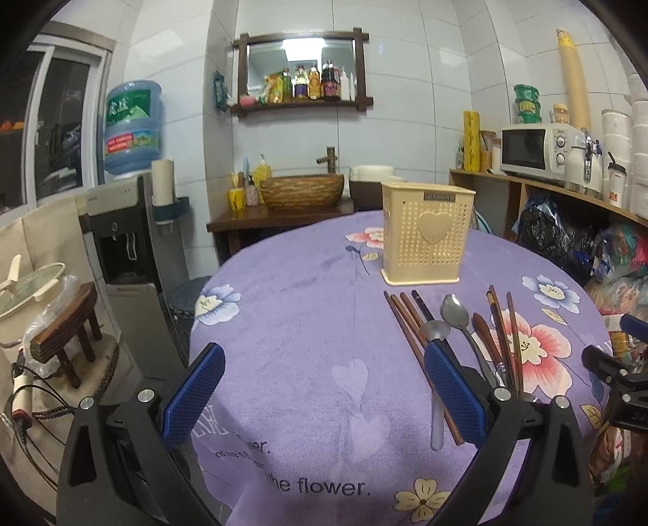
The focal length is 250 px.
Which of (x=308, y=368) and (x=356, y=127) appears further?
(x=356, y=127)

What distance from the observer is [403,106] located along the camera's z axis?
1.151 metres

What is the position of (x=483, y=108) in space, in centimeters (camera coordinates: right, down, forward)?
(95.3, -98.6, 102.5)

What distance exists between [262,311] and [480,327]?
28.2cm

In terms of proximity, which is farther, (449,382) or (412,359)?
(412,359)

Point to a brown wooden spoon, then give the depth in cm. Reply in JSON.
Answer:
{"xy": [484, 331], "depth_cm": 24.7}

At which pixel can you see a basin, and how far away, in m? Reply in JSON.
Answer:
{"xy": [302, 189], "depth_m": 0.922}

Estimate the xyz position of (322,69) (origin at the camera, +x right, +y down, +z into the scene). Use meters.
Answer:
(-0.015, -1.072, 0.994)

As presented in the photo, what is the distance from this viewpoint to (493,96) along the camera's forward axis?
0.900 metres

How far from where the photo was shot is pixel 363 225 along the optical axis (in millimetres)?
695

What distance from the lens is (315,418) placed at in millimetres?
176

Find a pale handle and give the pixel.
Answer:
(435, 333)

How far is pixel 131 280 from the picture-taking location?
77.1 centimetres

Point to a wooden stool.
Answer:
(68, 327)

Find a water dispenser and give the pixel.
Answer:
(129, 226)

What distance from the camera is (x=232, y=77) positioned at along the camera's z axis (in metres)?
1.013

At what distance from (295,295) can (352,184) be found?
2.262ft

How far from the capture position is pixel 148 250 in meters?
0.742

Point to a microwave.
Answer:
[534,147]

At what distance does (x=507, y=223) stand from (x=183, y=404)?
4.718 ft

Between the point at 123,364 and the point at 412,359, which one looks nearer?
the point at 412,359

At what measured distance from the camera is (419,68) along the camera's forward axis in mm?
1039

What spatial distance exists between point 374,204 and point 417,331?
73.0cm
